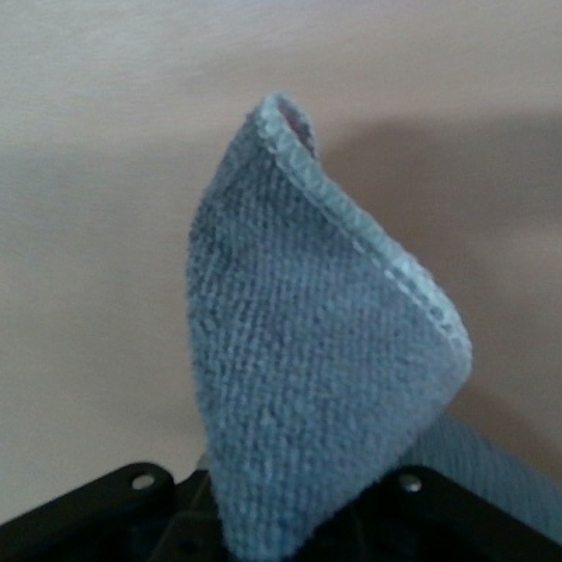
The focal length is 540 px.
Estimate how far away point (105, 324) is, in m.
0.160
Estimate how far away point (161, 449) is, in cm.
16.9
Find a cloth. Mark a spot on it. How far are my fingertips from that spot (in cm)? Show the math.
Where the fingertips would meet: at (295, 425), depth ≈ 16.4 cm
Cloth: at (332, 348), depth ≈ 8.8 cm
Forward = object depth − fingertip depth = 8.8 − 16.4 = -7.6 cm
Right of the fingertips ≈ 1.1 cm
Down from the fingertips ≈ -4.0 cm
Straight-line distance = √(forward² + right² + down²) = √((-7.6)² + 1.1² + (-4.0)²) = 8.7 cm
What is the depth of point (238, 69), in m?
0.139
